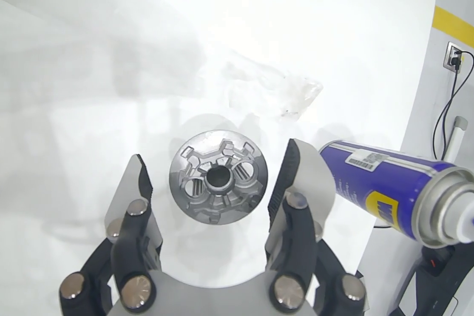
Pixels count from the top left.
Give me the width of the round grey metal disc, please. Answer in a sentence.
It's about 0.054 m across.
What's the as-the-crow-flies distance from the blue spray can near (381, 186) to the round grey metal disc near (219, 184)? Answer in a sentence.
It's about 0.094 m.
